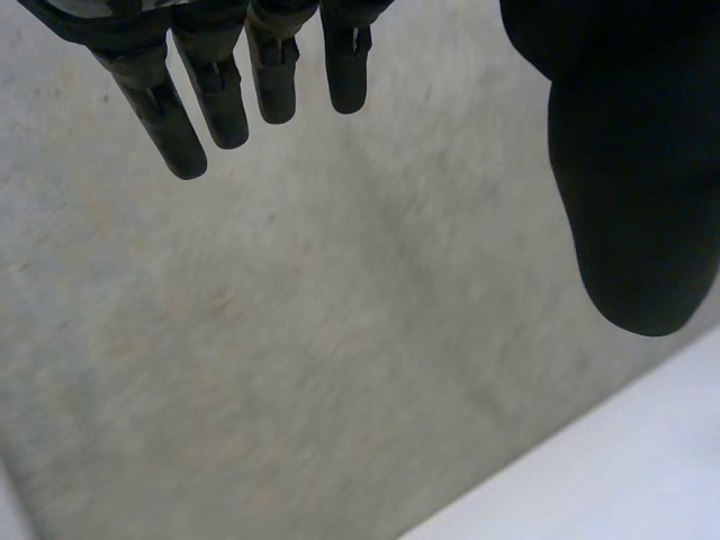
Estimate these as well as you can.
Along the camera's viewing axis, the spot at x=371, y=164 is 67.3 cm out.
Measured from the camera, the spot at x=232, y=378 is 60.2 cm away.
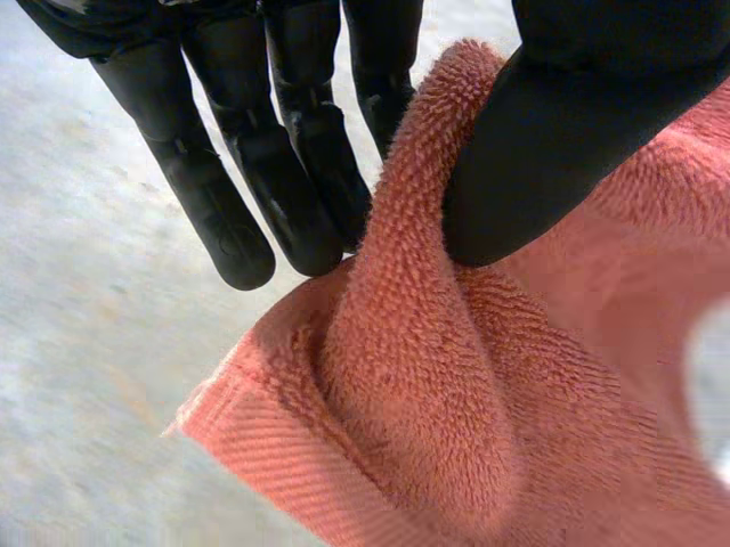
Along the camera's viewing axis, the spot at x=79, y=389 is 59.5 cm out.
Measured from the camera, the spot at x=120, y=337 is 61.8 cm away.
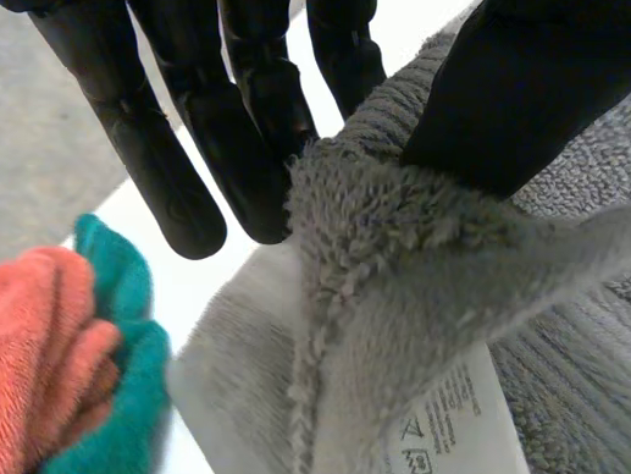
Along the camera's viewing axis, the spot at x=127, y=359 is 26.5 cm out.
Measured from the camera, the spot at x=443, y=7 is 38.6 cm away.
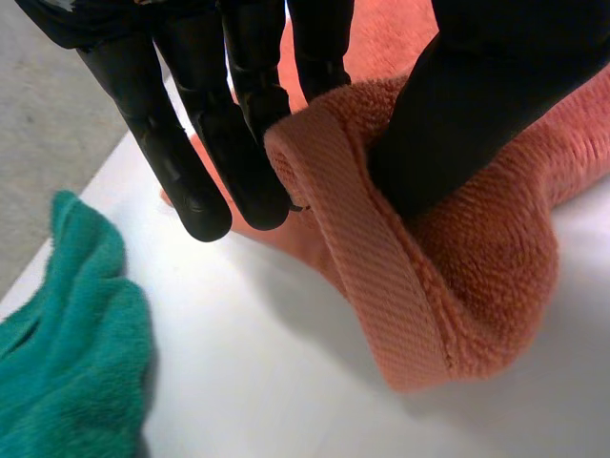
Along the camera's viewing axis, the spot at x=265, y=282 is 18.3 cm out.
Measured from the camera, the spot at x=90, y=338 is 21.9 cm away.
